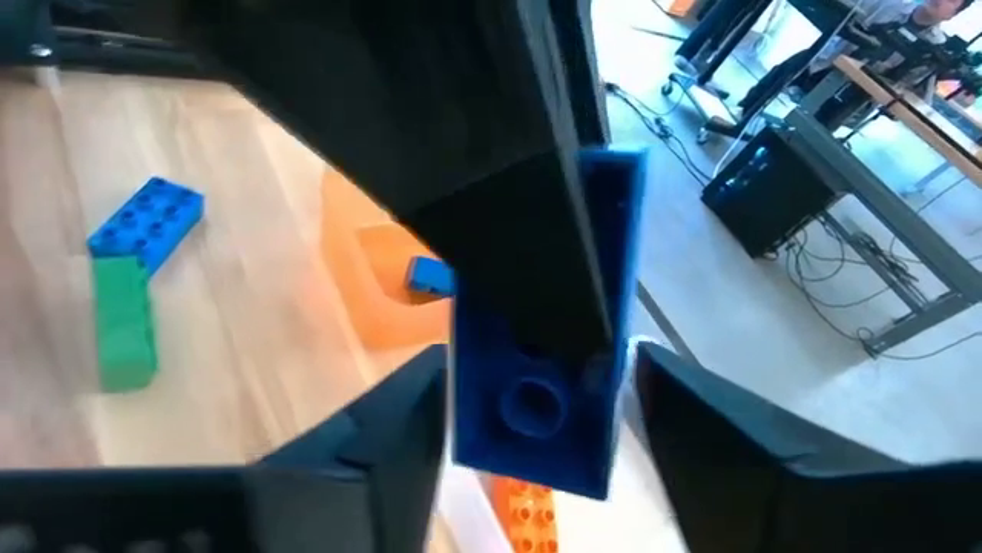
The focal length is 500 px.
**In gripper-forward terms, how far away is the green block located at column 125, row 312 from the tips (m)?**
0.131 meters

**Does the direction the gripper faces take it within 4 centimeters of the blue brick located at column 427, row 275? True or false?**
false

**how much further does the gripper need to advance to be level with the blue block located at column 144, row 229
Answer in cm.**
18.6 centimeters

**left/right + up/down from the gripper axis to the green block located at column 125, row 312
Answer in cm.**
20.1 centimeters left, 4.8 centimeters down

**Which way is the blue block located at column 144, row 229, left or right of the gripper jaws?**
left

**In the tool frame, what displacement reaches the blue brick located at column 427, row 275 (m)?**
0.064 meters left, 0.068 meters down, 0.239 meters forward

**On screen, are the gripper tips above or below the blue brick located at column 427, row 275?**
below

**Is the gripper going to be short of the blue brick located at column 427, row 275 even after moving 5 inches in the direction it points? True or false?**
true

